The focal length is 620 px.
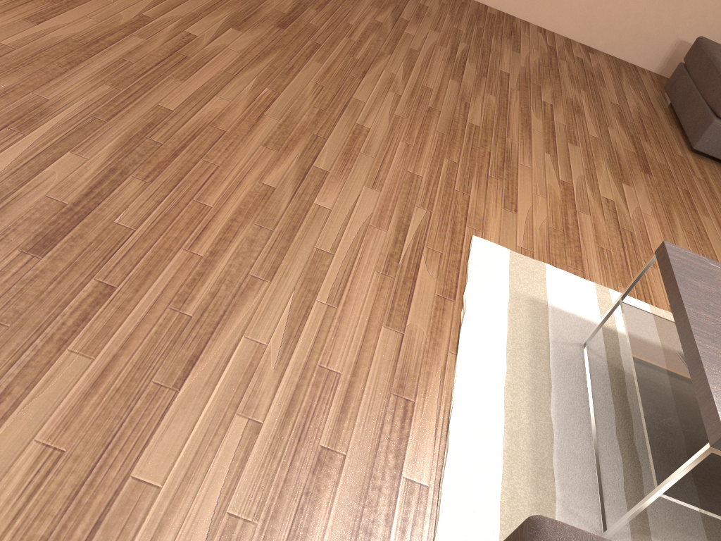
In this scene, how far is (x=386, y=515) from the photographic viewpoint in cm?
170

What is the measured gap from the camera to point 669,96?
17.5ft

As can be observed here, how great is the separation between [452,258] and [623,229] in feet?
4.11

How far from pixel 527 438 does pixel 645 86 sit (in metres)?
4.64

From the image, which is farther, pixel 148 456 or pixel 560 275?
pixel 560 275

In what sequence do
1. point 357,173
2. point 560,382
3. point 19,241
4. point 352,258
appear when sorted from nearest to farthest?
point 19,241 → point 560,382 → point 352,258 → point 357,173

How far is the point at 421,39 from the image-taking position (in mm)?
4690

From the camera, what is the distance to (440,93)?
4.03 meters

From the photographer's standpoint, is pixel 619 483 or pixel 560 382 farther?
pixel 560 382

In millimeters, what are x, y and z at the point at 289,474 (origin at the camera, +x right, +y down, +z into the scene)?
(-195, 557, 1706)

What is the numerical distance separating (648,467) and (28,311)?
2052 mm

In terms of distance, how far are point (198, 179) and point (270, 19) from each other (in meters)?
1.97

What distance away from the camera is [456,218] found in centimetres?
295

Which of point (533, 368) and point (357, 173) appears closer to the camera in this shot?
point (533, 368)

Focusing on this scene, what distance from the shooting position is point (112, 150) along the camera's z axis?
253cm

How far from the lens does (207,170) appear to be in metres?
2.63

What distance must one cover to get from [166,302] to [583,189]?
2554 mm

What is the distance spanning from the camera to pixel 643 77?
5.79m

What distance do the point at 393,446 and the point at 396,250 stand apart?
3.16ft

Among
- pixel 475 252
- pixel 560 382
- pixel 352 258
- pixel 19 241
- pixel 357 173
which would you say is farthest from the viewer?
pixel 357 173

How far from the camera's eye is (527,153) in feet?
12.3

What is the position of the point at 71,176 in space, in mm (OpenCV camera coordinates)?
(-1084, -352, 2341)

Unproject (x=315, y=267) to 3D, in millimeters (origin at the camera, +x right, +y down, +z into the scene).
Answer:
(-170, -12, 2381)
